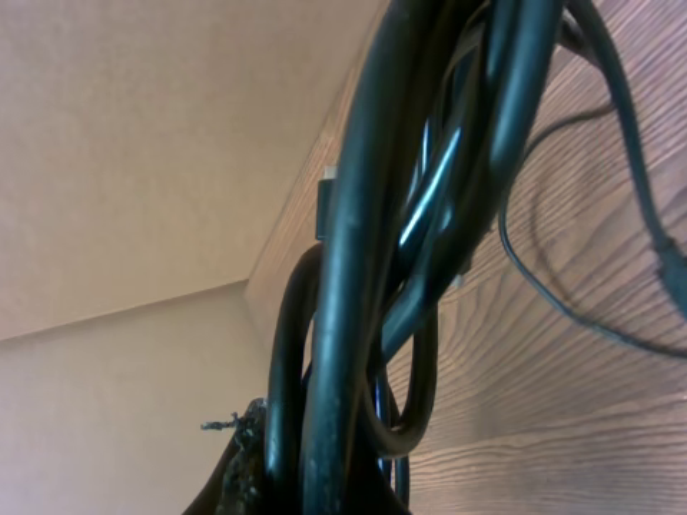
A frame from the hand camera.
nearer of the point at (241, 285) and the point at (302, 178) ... The point at (302, 178).
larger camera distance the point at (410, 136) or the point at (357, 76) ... The point at (357, 76).
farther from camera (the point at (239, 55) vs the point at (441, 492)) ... The point at (441, 492).
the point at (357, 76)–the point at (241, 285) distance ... 56.8 centimeters.
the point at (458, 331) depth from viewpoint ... 44.5 centimeters.
